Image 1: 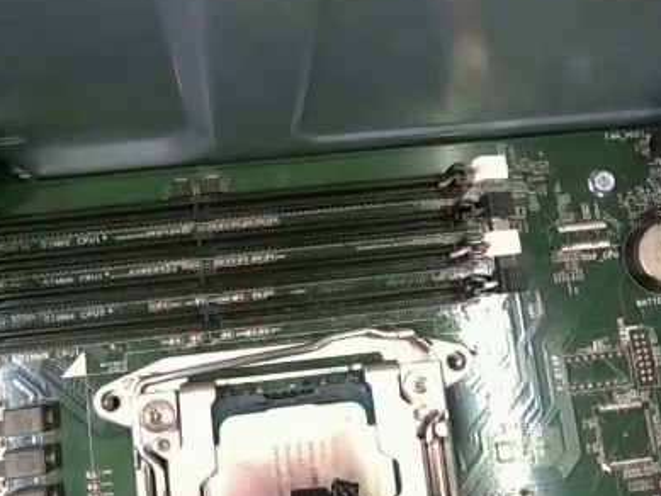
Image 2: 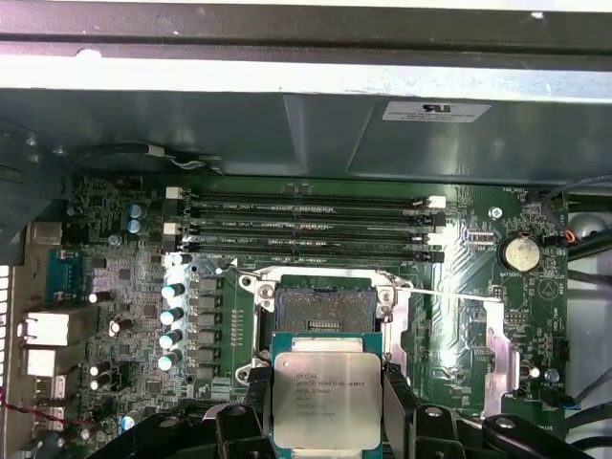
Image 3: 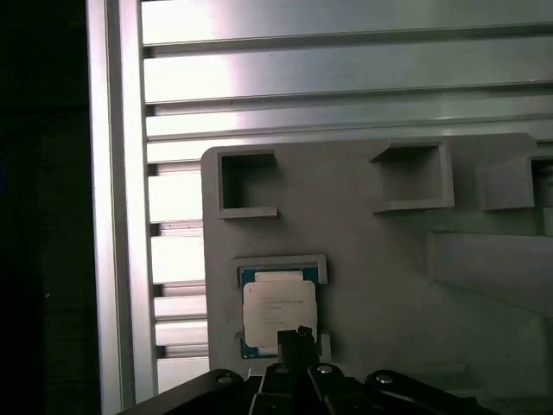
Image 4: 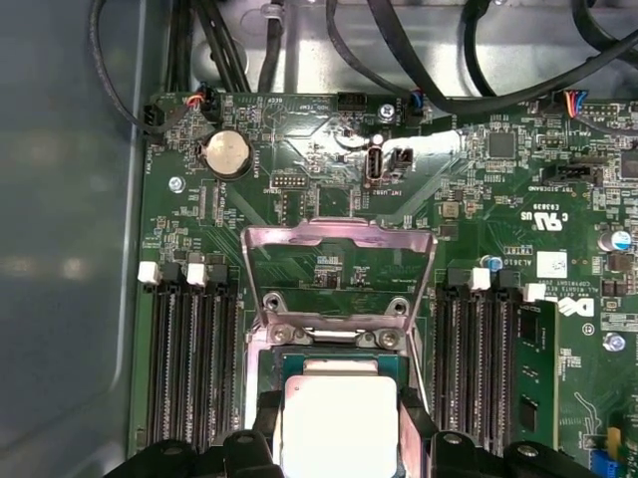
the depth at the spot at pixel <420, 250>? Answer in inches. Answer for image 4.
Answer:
6.9
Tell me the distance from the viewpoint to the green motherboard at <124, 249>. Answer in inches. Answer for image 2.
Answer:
9.1
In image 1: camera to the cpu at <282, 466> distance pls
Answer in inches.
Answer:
6.7
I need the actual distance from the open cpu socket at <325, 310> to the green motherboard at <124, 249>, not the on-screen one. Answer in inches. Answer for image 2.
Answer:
5.0
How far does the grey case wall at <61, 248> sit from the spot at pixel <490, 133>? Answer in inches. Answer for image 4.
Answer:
7.0
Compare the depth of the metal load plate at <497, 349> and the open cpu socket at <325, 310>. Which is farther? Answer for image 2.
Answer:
open cpu socket
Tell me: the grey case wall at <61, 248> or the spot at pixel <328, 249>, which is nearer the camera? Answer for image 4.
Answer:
grey case wall at <61, 248>
